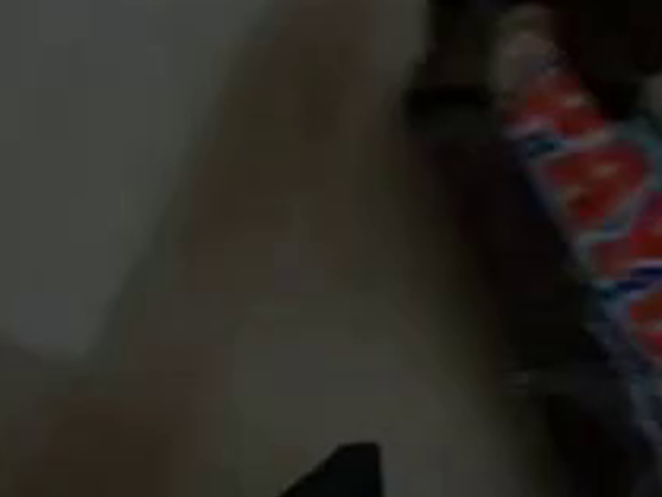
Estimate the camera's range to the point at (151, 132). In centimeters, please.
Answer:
13.0 cm
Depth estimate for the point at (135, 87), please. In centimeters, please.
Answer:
13.1 cm
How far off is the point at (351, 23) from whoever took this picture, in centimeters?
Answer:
14.0 cm
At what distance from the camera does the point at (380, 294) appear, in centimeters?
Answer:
13.2 cm
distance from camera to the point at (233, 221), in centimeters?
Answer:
13.0 cm
